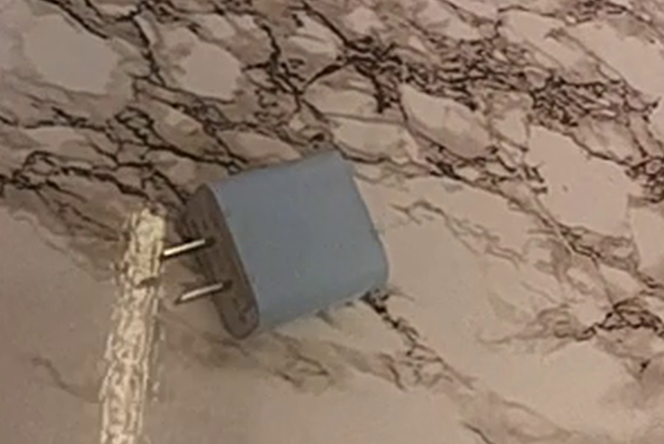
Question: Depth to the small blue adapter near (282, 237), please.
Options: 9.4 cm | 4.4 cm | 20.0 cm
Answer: 20.0 cm

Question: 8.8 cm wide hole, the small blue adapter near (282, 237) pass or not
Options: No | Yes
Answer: Yes

